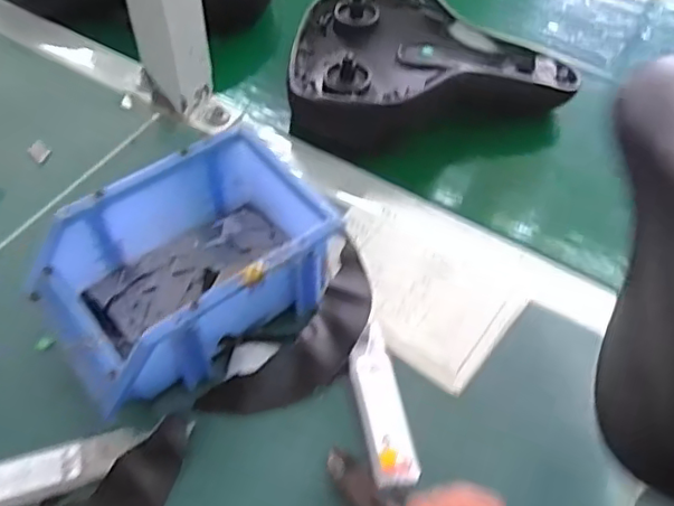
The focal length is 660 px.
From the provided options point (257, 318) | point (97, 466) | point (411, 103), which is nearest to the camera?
point (97, 466)

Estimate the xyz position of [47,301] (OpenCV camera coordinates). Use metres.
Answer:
(-0.188, 0.032, 0.427)

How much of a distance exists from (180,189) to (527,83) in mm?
319

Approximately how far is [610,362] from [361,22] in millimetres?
403

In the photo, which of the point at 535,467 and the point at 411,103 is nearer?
the point at 535,467

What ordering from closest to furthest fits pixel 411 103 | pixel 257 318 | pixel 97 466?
pixel 97 466 → pixel 257 318 → pixel 411 103

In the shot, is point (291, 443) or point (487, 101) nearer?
point (291, 443)

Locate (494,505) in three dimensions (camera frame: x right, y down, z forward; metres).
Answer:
(0.075, 0.120, 0.313)

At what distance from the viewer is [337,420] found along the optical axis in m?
0.409

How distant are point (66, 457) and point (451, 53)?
442mm

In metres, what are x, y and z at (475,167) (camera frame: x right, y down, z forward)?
(0.131, -0.081, 0.620)

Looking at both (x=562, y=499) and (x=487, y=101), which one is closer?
(x=562, y=499)

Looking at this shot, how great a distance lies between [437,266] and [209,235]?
0.172 meters

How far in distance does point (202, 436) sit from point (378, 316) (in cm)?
13.8

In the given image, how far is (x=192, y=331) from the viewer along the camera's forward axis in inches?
14.93

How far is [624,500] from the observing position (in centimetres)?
38.3

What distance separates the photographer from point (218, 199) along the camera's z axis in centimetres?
49.5

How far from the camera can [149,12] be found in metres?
0.499

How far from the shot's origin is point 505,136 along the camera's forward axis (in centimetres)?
60.6

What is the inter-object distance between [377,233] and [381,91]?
13.3cm

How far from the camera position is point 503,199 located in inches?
24.97

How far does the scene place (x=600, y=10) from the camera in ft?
2.338

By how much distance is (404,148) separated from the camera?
0.555 metres
